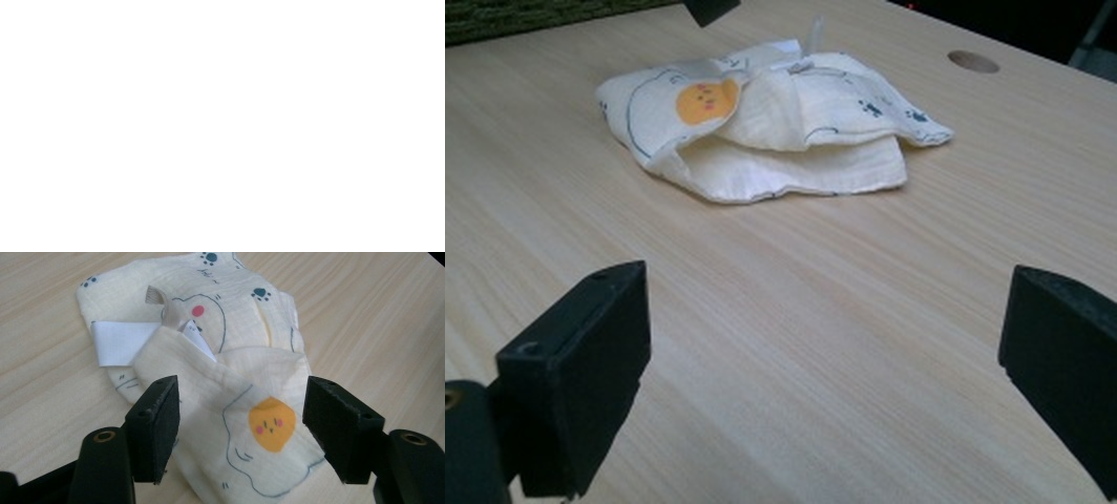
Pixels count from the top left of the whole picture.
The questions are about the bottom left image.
additional distance the cloth @ (226, 362) beyond the spot at (376, 470):
7.7 cm
farther of the spot at (211, 488) and the spot at (391, 289):
the spot at (391, 289)
distant one of the spot at (352, 282), the spot at (58, 416):
the spot at (352, 282)
